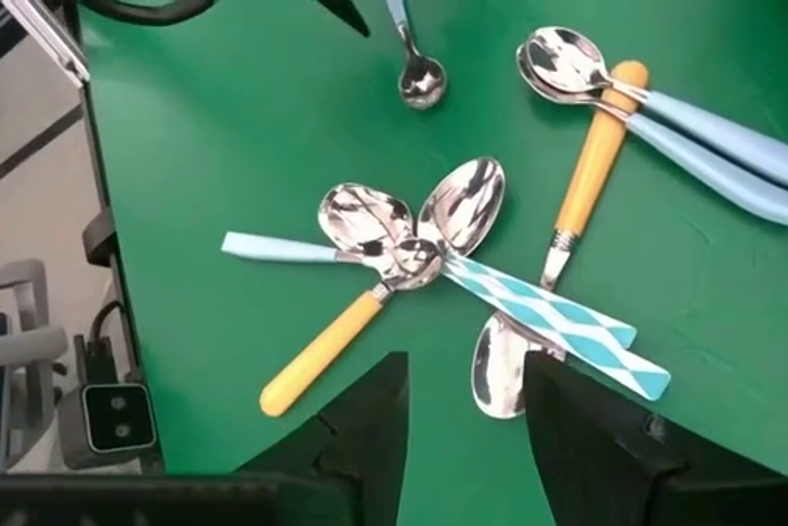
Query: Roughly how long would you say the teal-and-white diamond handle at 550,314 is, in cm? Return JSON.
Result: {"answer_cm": 11.7}
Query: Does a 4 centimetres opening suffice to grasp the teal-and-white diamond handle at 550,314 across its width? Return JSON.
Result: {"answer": true}
